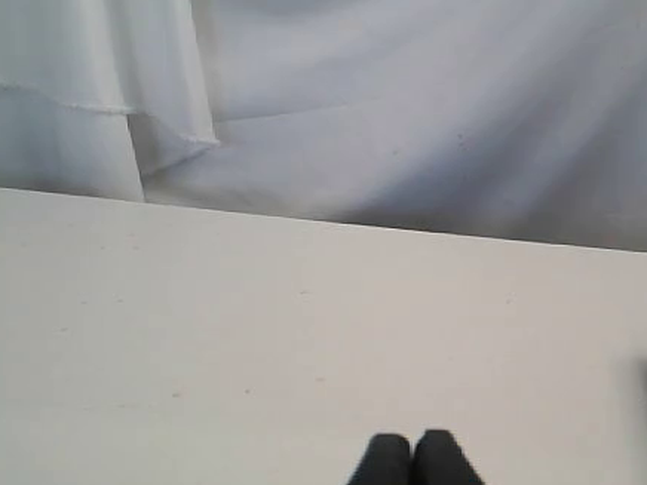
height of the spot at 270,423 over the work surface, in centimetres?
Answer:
0.0
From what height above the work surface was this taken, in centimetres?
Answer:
27.7
